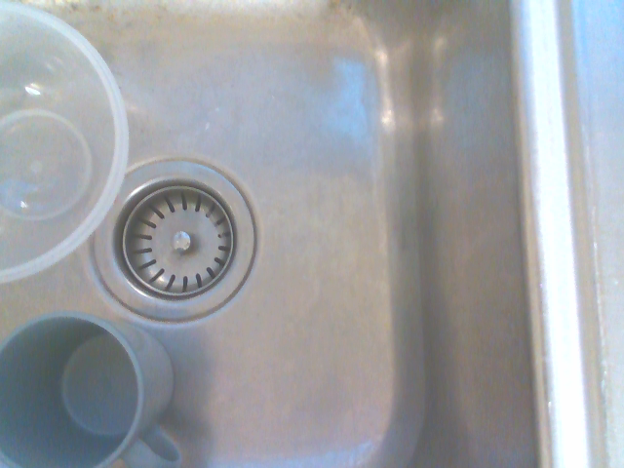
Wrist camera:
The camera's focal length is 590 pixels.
What is the depth value of the round drain at pixel x=178, y=231?
I'd estimate 40.9 centimeters.

Please work out how wide the round drain at pixel x=178, y=231 is.
Best guess: 7.6 centimeters.

